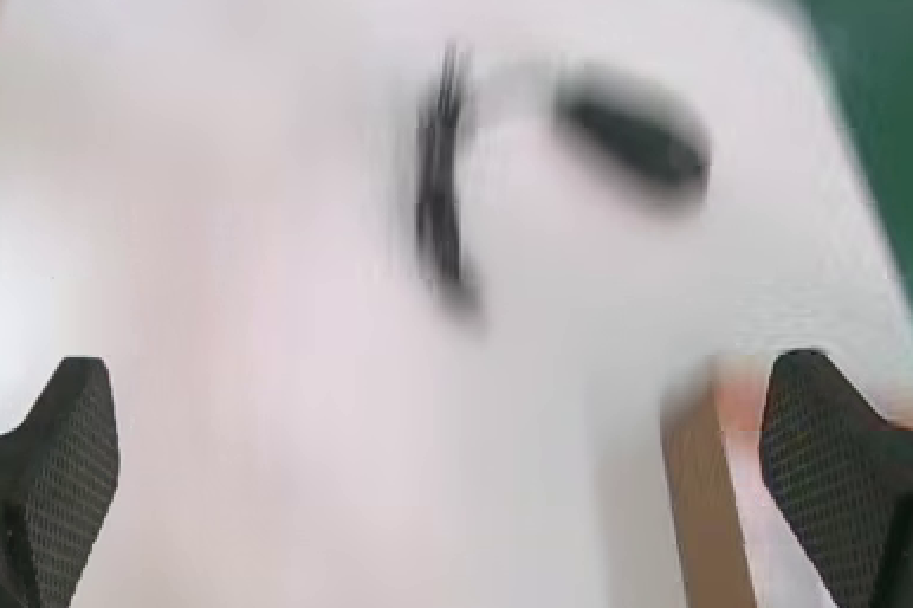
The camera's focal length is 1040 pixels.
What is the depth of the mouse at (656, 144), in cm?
59.0
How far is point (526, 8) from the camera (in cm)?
61.2
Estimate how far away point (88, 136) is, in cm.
43.8
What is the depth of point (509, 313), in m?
0.479
